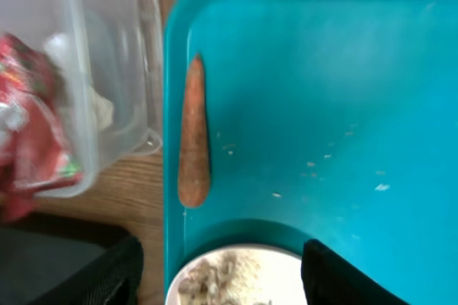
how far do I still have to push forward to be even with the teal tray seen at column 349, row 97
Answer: approx. 13.4 centimeters
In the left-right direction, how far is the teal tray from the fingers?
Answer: right: 9.7 centimeters
